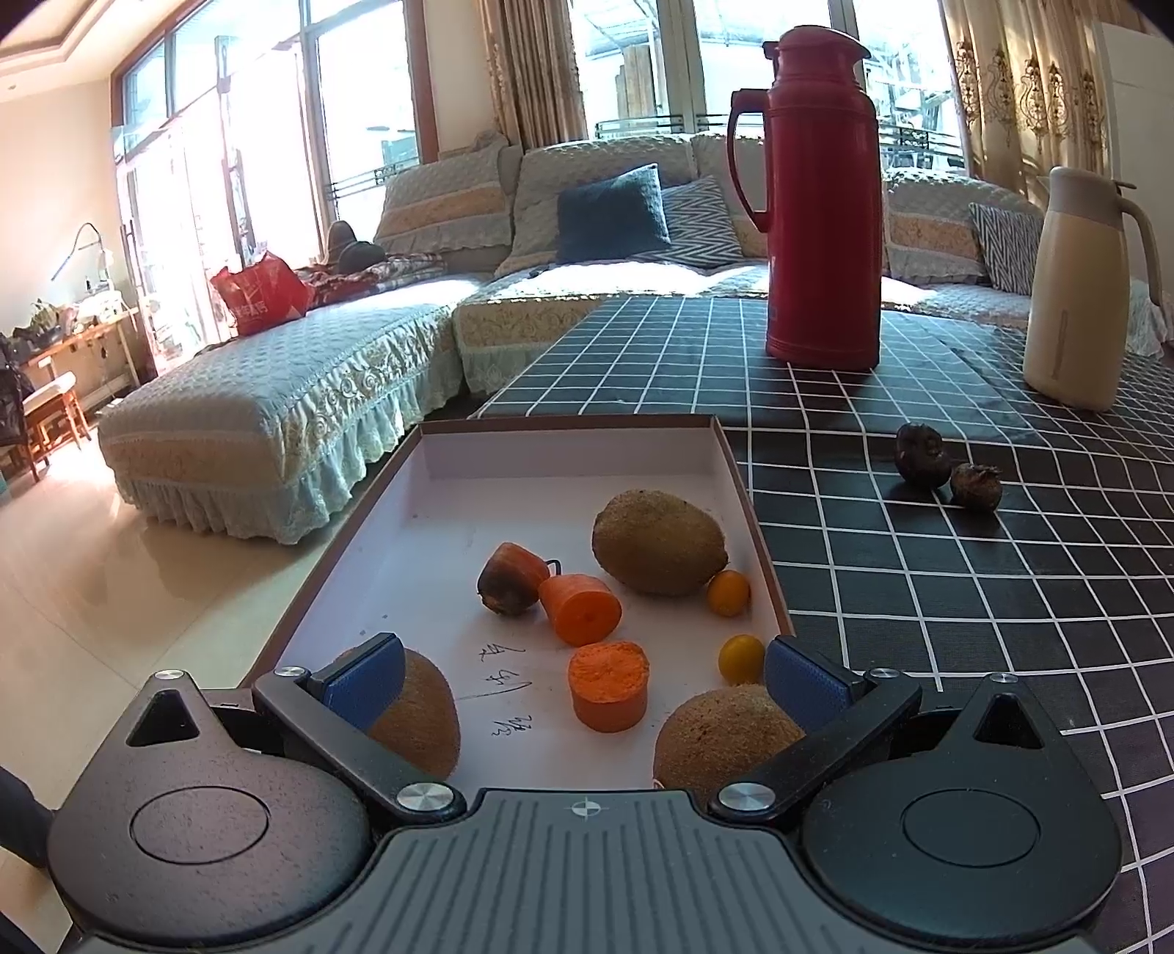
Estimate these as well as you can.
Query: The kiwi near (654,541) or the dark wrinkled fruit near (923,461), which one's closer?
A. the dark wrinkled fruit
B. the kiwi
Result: B
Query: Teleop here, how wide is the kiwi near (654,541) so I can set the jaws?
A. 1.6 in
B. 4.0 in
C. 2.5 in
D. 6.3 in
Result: C
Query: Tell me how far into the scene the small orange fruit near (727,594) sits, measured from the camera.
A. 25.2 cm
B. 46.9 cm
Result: A
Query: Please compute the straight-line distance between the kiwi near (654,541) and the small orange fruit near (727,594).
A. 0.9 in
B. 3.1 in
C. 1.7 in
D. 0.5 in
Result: C
